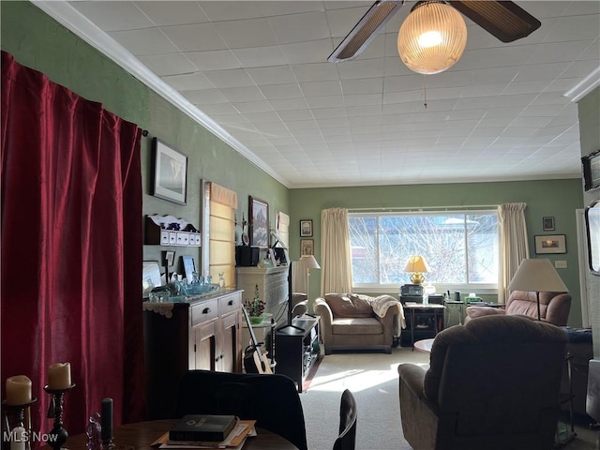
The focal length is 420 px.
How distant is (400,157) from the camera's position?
5.55 metres

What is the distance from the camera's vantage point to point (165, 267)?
3053 millimetres

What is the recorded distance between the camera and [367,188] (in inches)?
300

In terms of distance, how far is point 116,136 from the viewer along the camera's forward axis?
238 centimetres

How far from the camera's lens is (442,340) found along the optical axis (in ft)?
7.79

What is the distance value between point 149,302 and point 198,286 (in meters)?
0.40

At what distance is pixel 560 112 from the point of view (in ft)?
12.4

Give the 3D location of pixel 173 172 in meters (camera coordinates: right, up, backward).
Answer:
(-0.96, 0.40, -3.18)

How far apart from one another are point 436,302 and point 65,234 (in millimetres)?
5841

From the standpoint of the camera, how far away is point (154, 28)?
2.32 m

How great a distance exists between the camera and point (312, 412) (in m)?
3.70

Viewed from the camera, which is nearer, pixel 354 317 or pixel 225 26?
pixel 225 26

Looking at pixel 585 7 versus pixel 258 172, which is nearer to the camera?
pixel 585 7

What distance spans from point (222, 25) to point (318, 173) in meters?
4.44

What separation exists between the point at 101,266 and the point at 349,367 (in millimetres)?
3781

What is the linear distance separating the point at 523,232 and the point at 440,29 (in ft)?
20.7

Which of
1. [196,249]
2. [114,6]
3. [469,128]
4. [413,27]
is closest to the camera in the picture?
[413,27]

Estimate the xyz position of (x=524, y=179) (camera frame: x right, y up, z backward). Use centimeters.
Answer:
(380, 77, -706)

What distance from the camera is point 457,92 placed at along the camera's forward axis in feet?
10.8

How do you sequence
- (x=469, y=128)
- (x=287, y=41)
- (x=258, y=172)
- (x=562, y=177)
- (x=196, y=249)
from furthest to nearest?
(x=562, y=177) → (x=258, y=172) → (x=469, y=128) → (x=196, y=249) → (x=287, y=41)

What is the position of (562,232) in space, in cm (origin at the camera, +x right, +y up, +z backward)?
(437, -12, -693)

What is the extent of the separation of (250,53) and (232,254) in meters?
2.33

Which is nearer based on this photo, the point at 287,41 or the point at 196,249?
the point at 287,41
